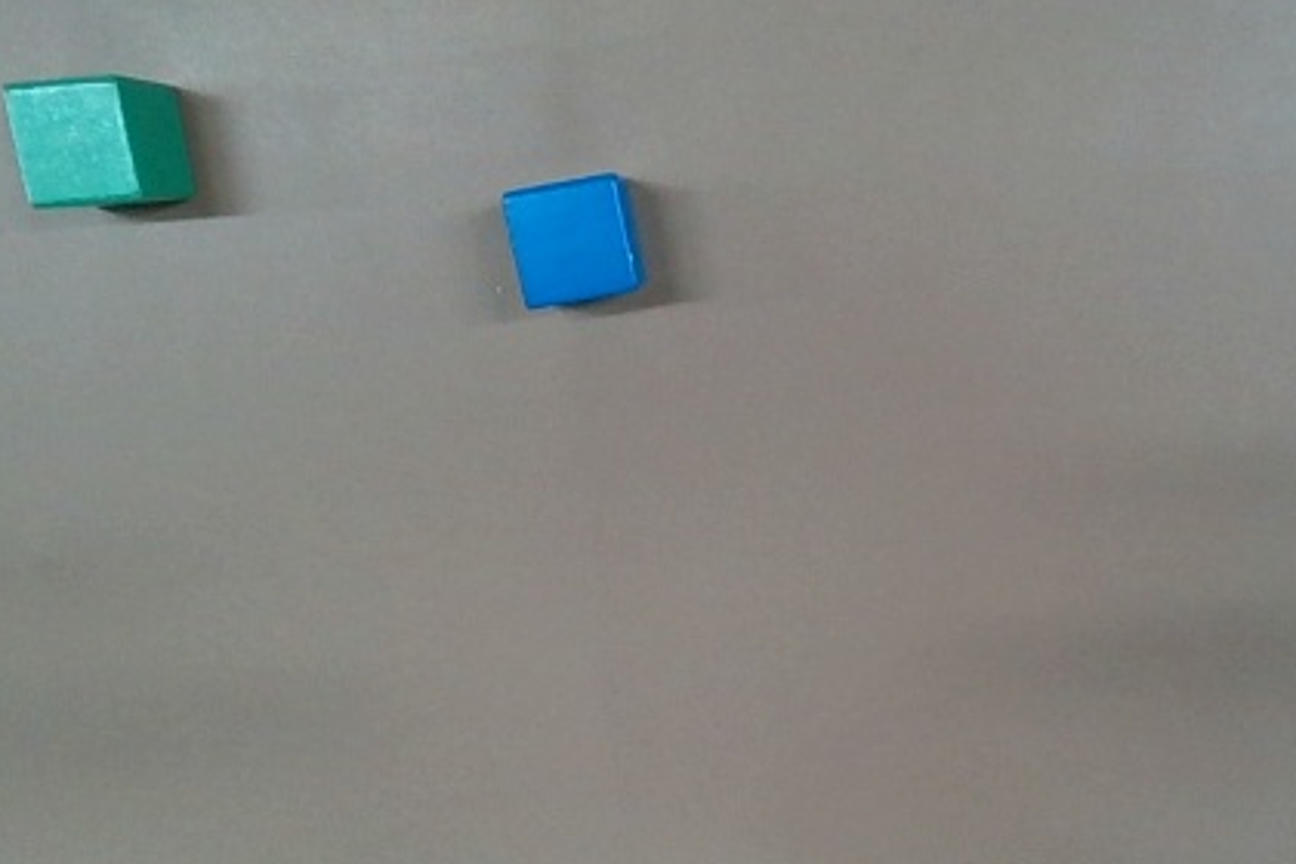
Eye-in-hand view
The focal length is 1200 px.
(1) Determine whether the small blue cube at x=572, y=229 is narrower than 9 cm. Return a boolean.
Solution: True
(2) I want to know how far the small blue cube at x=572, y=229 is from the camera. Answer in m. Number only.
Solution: 0.502
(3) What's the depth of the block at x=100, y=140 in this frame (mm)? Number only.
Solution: 486
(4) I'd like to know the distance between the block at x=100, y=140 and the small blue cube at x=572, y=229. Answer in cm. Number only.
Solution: 19.5
